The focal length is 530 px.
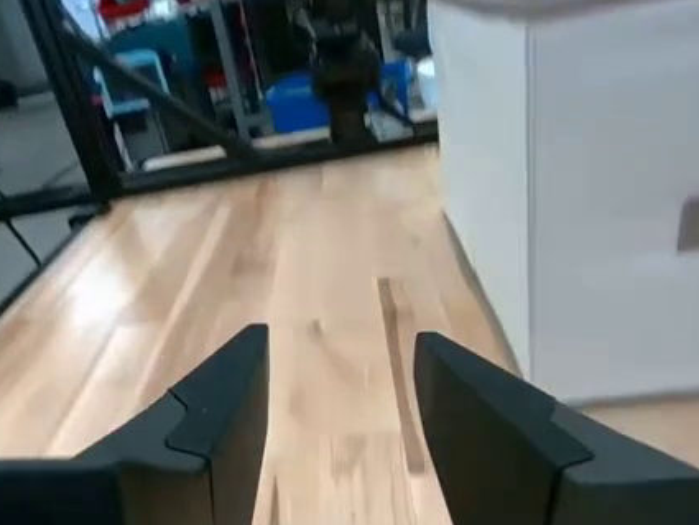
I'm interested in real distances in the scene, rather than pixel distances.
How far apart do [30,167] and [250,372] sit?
4.62m

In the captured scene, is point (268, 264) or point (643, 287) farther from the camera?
point (268, 264)

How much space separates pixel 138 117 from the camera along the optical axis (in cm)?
266.2

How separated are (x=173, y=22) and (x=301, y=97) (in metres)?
0.87

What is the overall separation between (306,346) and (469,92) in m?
0.20

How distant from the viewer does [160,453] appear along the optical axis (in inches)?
2.23

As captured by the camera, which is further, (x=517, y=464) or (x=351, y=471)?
(x=351, y=471)

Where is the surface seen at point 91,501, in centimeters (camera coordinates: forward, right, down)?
(3.3, -1.7, 1.6)

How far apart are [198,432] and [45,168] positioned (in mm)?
4439

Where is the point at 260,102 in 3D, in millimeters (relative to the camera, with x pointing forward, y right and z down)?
(2992, -513, -910)

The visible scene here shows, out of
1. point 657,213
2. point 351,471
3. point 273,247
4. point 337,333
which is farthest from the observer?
point 273,247

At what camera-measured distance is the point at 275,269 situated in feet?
1.61

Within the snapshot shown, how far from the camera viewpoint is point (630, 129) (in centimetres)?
22.8

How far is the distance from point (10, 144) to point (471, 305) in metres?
5.53

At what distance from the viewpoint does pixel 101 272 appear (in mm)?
540

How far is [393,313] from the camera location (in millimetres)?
402

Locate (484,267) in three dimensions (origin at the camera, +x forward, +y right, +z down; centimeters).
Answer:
(37.9, 9.2, 0.3)

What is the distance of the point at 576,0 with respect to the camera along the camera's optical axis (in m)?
0.20

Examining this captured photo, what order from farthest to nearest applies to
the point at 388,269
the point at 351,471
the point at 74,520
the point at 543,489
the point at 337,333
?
1. the point at 388,269
2. the point at 337,333
3. the point at 351,471
4. the point at 543,489
5. the point at 74,520

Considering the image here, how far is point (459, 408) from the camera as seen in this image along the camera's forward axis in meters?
0.09

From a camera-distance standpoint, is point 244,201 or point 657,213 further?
point 244,201

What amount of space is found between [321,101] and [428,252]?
1.085 feet

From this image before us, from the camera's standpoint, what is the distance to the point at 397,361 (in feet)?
1.16
